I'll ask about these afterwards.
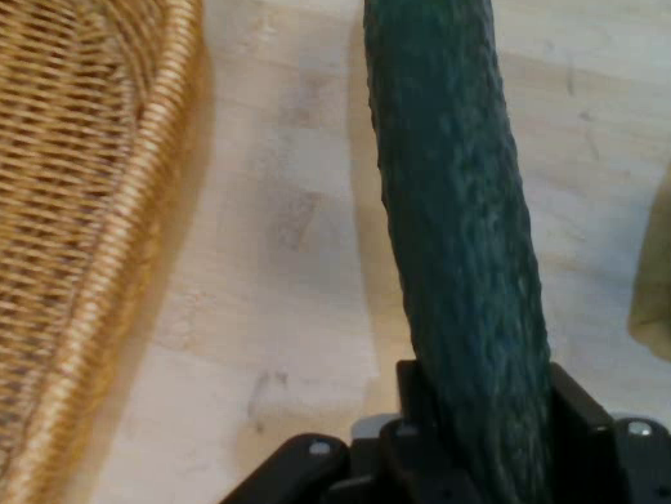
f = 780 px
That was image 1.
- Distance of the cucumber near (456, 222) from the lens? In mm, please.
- 156 mm
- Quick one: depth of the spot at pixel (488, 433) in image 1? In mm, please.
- 148 mm
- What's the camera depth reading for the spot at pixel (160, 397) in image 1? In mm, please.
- 274 mm
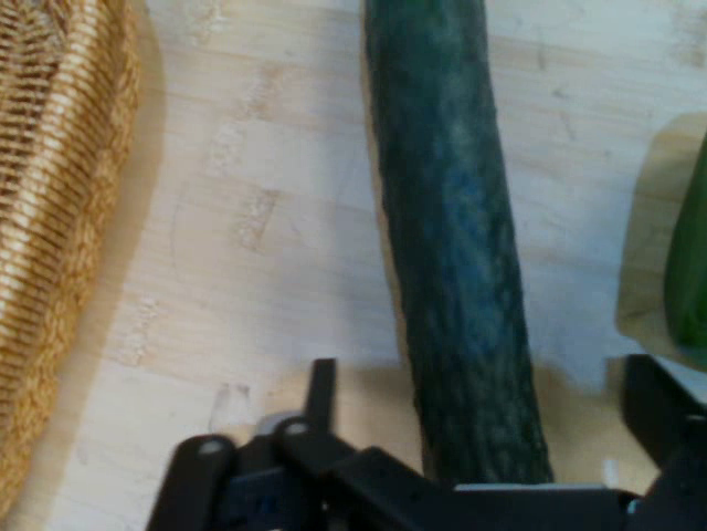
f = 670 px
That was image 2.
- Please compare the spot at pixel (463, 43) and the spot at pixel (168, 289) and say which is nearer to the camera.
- the spot at pixel (463, 43)
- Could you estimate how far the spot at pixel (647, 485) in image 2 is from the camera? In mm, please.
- 191 mm
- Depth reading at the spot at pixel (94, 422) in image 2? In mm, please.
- 220 mm
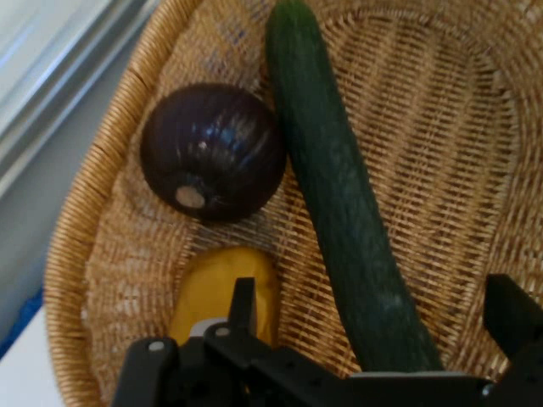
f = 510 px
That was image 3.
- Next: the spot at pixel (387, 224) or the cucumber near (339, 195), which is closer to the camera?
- the cucumber near (339, 195)
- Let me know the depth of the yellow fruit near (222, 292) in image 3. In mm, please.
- 263 mm
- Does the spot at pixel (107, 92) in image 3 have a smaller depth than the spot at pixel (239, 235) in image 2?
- no
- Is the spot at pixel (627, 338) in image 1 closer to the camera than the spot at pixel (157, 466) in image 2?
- no
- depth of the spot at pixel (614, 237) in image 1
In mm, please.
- 270 mm
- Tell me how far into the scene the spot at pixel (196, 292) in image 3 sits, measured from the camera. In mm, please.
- 266 mm
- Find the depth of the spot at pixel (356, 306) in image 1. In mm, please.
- 276 mm
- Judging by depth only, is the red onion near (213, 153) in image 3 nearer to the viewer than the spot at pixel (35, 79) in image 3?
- yes
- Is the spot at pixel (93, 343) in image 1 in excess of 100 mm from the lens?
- yes
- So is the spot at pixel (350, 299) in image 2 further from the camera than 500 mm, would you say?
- no
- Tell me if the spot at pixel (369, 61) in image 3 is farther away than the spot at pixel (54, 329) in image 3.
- yes
